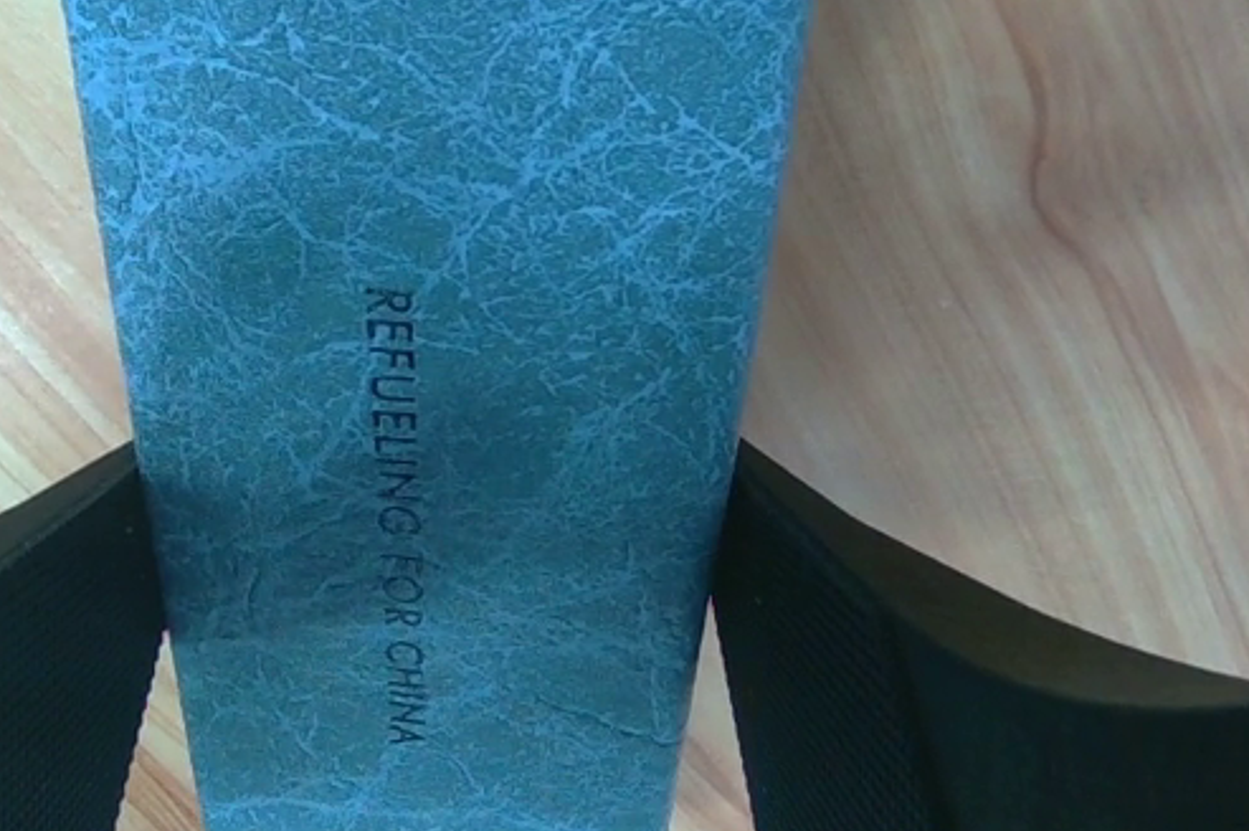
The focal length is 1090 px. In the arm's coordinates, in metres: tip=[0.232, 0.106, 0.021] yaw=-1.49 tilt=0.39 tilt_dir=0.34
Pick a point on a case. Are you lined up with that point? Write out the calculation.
Case: pixel (434, 216)
Where the gripper would land: (441, 453)
Error right in the picture ≈ 0.005 m
Error up in the picture ≈ 0.048 m
Picture right, in the arm's axes = (cos(yaw), sin(yaw)) = (cos(-1.49), sin(-1.49)) = (0.081, -0.997)
Picture up, in the arm's axes = (-sin(yaw), cos(yaw)) = (0.997, 0.081)
Move = error right × picture right + error up × picture up = 0.005 × (0.081, -0.997) + 0.048 × (0.997, 0.081) = (0.048, -0.001) m
Goal = tip + move = (0.232, 0.106) + (0.048, -0.001) = (0.280, 0.105) m
Distance to move = √(0.048² + (-0.001)²) = 0.048 m
Lined up (within 0.02 m)? 0.048 ≥ 0.02, so no
